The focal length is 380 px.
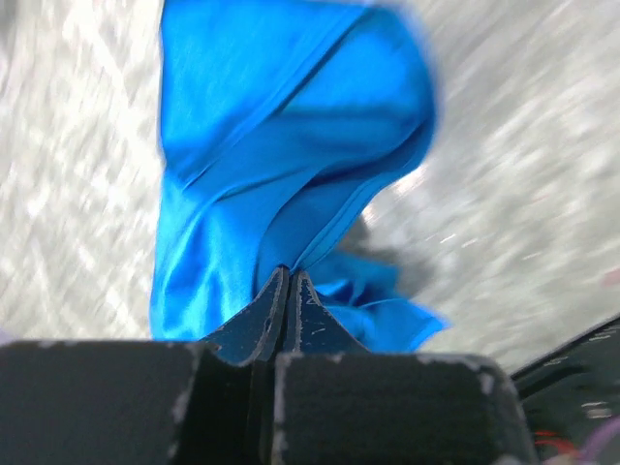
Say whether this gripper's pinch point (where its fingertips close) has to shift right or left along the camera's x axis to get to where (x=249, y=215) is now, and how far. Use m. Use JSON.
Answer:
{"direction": "left", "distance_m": 0.031}

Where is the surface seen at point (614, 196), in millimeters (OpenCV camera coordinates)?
(196, -25, 241)

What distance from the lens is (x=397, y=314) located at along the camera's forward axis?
26.0cm

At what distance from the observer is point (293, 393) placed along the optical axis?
3.1 centimetres

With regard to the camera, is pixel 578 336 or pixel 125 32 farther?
pixel 578 336

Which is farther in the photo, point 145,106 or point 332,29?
point 145,106

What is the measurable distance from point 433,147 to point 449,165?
0.02 m

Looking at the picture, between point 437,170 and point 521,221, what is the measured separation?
0.07 m

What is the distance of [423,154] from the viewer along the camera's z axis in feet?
0.79

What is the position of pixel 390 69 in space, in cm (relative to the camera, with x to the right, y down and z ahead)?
(4.9, -9.8, 22.4)

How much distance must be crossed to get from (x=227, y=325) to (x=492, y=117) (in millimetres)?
213

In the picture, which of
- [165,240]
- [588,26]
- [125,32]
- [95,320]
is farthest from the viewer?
[95,320]

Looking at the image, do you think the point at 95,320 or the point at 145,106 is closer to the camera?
the point at 145,106

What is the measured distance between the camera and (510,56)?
8.52 inches

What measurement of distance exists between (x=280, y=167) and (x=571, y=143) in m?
0.18

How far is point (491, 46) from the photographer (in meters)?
0.21

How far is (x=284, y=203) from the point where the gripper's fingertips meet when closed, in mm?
95

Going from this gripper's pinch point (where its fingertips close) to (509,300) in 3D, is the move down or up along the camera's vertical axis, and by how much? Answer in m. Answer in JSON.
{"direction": "down", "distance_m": 0.031}

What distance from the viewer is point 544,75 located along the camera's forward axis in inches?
8.59

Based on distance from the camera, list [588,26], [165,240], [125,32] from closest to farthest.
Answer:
[588,26] < [125,32] < [165,240]

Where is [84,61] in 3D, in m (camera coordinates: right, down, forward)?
(-0.145, -0.112, 0.243)

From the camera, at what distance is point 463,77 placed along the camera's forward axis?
0.22 meters

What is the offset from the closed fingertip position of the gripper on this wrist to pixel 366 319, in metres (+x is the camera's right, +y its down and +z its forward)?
(0.045, 0.039, 0.105)

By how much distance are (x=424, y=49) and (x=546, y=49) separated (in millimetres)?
68

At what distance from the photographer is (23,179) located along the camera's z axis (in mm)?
282

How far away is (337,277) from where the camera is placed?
26.0cm

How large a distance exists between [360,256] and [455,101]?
0.392 feet
